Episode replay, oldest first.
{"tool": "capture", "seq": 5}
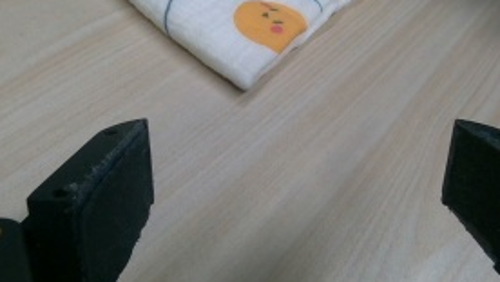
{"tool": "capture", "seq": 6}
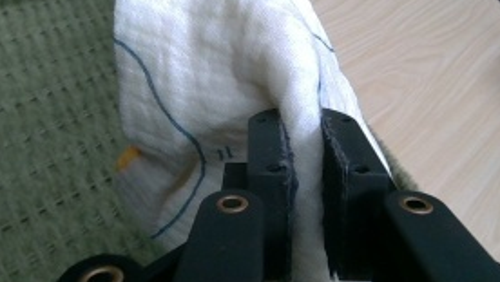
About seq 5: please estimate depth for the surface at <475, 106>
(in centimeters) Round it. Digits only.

19

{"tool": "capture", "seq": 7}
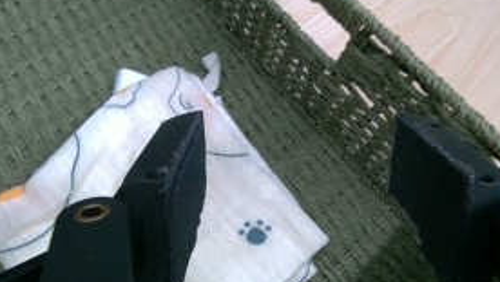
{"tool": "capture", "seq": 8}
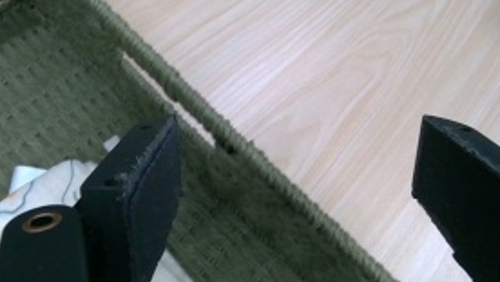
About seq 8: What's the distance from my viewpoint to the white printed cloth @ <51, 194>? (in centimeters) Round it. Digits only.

24

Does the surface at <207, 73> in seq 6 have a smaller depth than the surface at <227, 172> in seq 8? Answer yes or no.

Yes

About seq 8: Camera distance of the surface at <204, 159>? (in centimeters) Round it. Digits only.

23

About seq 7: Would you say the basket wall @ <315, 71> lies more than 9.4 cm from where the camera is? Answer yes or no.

Yes

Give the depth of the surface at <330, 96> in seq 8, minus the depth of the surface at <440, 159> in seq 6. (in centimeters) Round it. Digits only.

-6

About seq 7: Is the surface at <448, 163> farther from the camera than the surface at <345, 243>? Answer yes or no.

No

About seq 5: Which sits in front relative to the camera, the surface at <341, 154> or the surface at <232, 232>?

surface at <232, 232>

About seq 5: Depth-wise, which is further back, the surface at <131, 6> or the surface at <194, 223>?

surface at <131, 6>

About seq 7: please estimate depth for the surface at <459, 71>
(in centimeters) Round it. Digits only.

32

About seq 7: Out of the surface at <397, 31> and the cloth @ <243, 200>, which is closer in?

cloth @ <243, 200>

